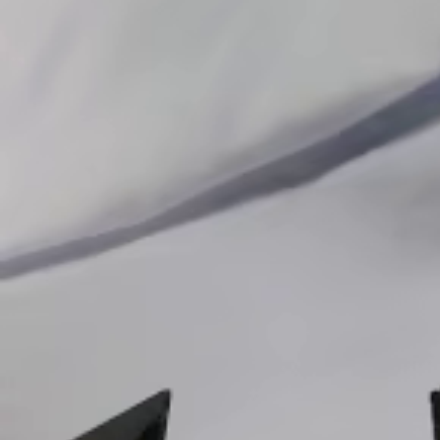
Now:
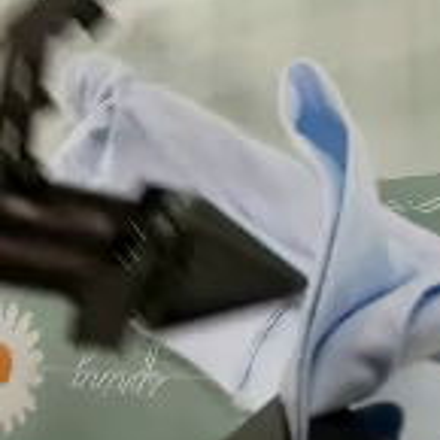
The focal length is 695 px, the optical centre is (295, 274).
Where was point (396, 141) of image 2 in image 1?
[114, 114]
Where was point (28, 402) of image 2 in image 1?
out of view
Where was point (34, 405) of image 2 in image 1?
out of view
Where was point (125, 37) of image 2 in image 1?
out of view
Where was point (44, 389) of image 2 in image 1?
out of view
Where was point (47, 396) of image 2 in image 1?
out of view
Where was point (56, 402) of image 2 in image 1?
out of view
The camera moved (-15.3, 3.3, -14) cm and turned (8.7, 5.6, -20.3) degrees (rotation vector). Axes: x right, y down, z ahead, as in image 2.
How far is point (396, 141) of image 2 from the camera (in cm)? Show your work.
Match in image 1: (114, 114)
Lens distortion: small
With the camera's turn undone = (114, 114) rotated by (-8.7, -5.6, 20.3) degrees = (96, 153)
Parallax in x = 96 - 396 = -300 px
Pixels from centre = 96 - 295 = -199 px
Depth = (focal length × move right - pixels from centre × move ahead) / parallax = (695 × (-15.3) - (-199) × (-14)) / (-300) = (-10633.5 - 2786) / (-300) = -13419.5 / (-300) = 44.7 cm
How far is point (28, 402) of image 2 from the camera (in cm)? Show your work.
Match in image 1: out of view, so can't triangulate
Estimated depth ≈ 59.3 cm
